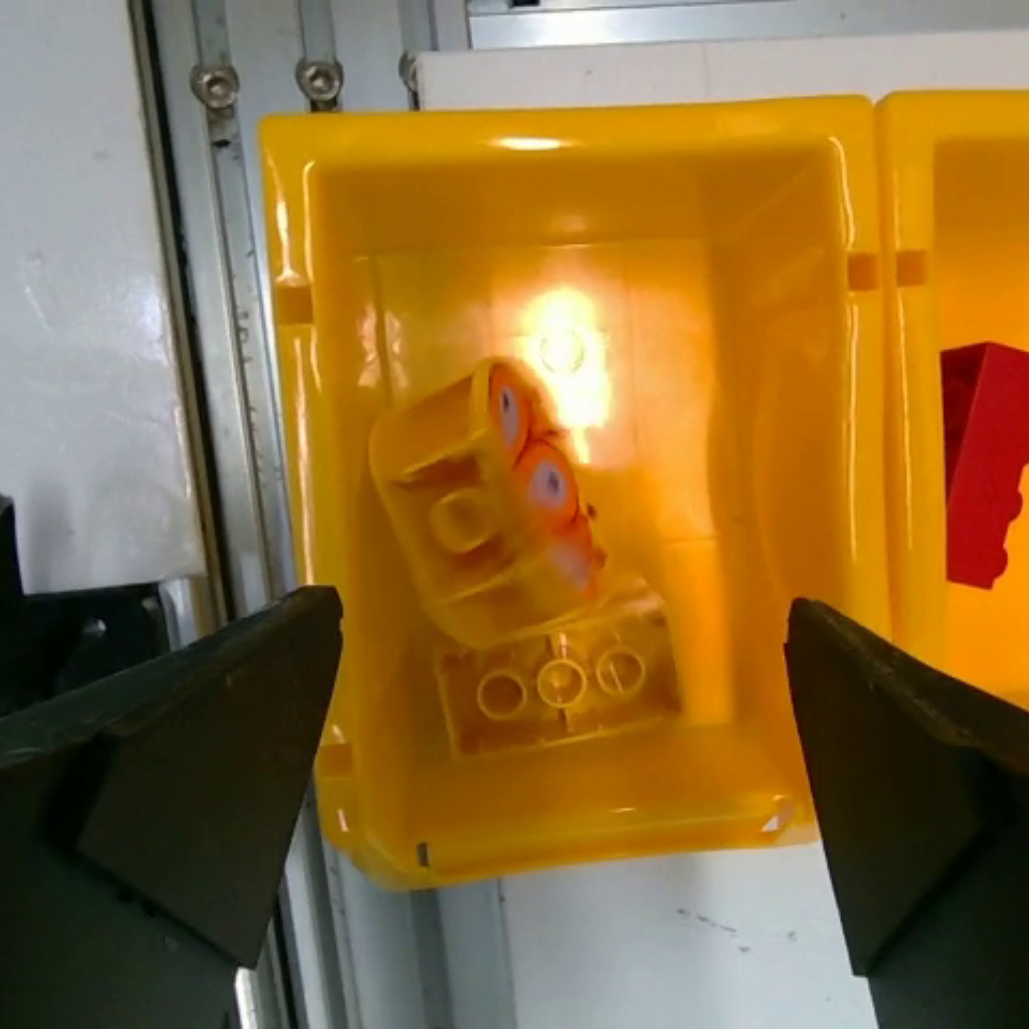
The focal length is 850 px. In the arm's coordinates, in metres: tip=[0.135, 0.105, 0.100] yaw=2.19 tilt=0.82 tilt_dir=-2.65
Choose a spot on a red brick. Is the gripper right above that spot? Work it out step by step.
Red brick: at (989, 459)
Spot straight below the gripper: (539, 578)
Gap right in the picture ≈ 0.120 m
Gap up in the picture ≈ 0.029 m
Picture right, in the arm's axes = (cos(yaw), sin(yaw)) = (cos(2.19), sin(2.19)) = (-0.580, 0.814)
Picture up, in the arm's axes = (-sin(yaw), cos(yaw)) = (-0.814, -0.580)
Move = gap right · picture right + gap up · picture up = 0.120 · (-0.580, 0.814) + 0.029 · (-0.814, -0.580) = (-0.093, 0.081) m
Target = tip + move = (0.135, 0.105) + (-0.093, 0.081) = (0.042, 0.186) m
Distance to move = √((-0.093)² + 0.081²) = 0.123 m
Lined up (within 0.02 m)? 0.123 ≥ 0.02, so no
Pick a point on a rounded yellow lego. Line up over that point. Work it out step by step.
Rounded yellow lego: at (485, 504)
Spot straight below the gripper: (539, 578)
Gap right in the picture ≈ -0.012 m
Gap up in the picture ≈ 0.017 m
Picture right, in the arm's axes = (cos(yaw), sin(yaw)) = (cos(2.19), sin(2.19)) = (-0.580, 0.814)
Picture up, in the arm's axes = (-sin(yaw), cos(yaw)) = (-0.814, -0.580)
Move = gap right · picture right + gap up · picture up = -0.012 · (-0.580, 0.814) + 0.017 · (-0.814, -0.580) = (-0.007, -0.020) m
Target = tip + move = (0.135, 0.105) + (-0.007, -0.020) = (0.128, 0.085) m
Distance to move = √((-0.007)² + (-0.020)²) = 0.021 m
Lined up before moving (within 0.02 m)? 0.021 ≥ 0.02, so no
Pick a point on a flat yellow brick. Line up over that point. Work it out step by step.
Flat yellow brick: at (562, 682)
Spot straight below the gripper: (539, 578)
Gap right in the picture ≈ 0.009 m
Gap up in the picture ≈ -0.031 m
Picture right, in the arm's axes = (cos(yaw), sin(yaw)) = (cos(2.19), sin(2.19)) = (-0.580, 0.814)
Picture up, in the arm's axes = (-sin(yaw), cos(yaw)) = (-0.814, -0.580)
Move = gap right · picture right + gap up · picture up = 0.009 · (-0.580, 0.814) + (-0.031) · (-0.814, -0.580) = (0.020, 0.025) m
Target = tip + move = (0.135, 0.105) + (0.020, 0.025) = (0.155, 0.130) m
Distance to move = √(0.020² + 0.025²) = 0.032 m
Lined up before moving (within 0.02 m)? 0.032 ≥ 0.02, so no
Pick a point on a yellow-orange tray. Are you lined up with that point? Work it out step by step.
Yellow-orange tray: at (346, 834)
Spot straight below the gripper: (539, 578)
Gap right in the picture ≈ -0.041 m
Gap up in the picture ≈ -0.051 m
Picture right, in the arm's axes = (cos(yaw), sin(yaw)) = (cos(2.19), sin(2.19)) = (-0.580, 0.814)
Picture up, in the arm's axes = (-sin(yaw), cos(yaw)) = (-0.814, -0.580)
Move = gap right · picture right + gap up · picture up = -0.041 · (-0.580, 0.814) + (-0.051) · (-0.814, -0.580) = (0.065, -0.004) m
Target = tip + move = (0.135, 0.105) + (0.065, -0.004) = (0.200, 0.101) m
Distance to move = √(0.065² + (-0.004)²) = 0.065 m
Lined up (within 0.02 m)? 0.065 ≥ 0.02, so no
